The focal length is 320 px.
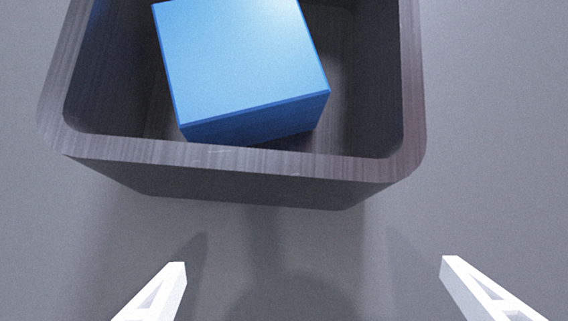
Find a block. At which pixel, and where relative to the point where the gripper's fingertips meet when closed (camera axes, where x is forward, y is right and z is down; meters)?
[240, 69], offset (0.029, -0.028, -0.074)

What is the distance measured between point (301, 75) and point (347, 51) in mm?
70

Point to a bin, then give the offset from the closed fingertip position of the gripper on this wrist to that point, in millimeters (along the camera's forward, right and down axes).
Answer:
(136, 101), offset (51, -82, -65)

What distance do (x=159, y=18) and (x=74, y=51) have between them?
0.141 feet

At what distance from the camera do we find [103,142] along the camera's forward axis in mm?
101

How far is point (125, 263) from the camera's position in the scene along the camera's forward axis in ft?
0.51

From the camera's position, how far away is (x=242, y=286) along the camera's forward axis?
15.5cm

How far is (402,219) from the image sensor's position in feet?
0.56

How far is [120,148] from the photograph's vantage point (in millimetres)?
101

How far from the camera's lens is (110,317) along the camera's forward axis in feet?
0.49

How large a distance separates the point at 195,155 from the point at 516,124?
0.610ft

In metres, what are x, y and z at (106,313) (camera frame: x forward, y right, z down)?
(0.148, -0.081, 0.070)

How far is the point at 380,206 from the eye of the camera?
170 millimetres

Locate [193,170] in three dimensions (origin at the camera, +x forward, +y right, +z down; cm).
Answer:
(10.6, -2.9, 0.3)

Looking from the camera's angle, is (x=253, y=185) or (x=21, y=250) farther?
(x=21, y=250)

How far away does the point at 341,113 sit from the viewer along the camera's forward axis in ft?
0.59

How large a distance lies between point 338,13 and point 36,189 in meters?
0.19

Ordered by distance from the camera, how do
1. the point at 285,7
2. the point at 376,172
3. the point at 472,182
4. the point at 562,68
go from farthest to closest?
the point at 562,68
the point at 472,182
the point at 285,7
the point at 376,172

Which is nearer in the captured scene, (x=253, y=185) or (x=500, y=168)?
(x=253, y=185)
